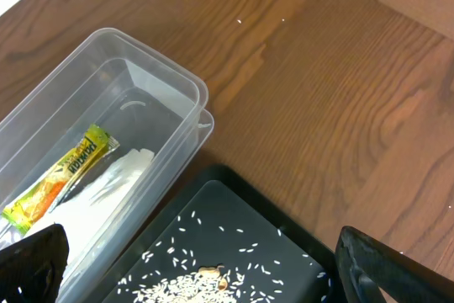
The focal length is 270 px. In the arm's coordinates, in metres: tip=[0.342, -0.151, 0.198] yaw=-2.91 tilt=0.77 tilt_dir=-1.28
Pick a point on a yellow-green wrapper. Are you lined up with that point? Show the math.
Yellow-green wrapper: at (58, 182)
Spot straight below the gripper: (210, 248)
Gap right in the picture ≈ -0.161 m
Gap up in the picture ≈ 0.066 m
Picture right, in the arm's axes = (cos(yaw), sin(yaw)) = (cos(-2.91), sin(-2.91)) = (-0.973, -0.230)
Picture up, in the arm's axes = (-sin(yaw), cos(yaw)) = (0.230, -0.973)
Move = gap right * picture right + gap up * picture up = -0.161 * (-0.973, -0.230) + 0.066 * (0.230, -0.973) = (0.172, -0.027) m
Goal = tip + move = (0.342, -0.151) + (0.172, -0.027) = (0.514, -0.178) m
Distance to move = sqrt(0.172^2 + (-0.027)^2) = 0.174 m
Lined up (within 0.02 m)? 0.174 >= 0.02, so no
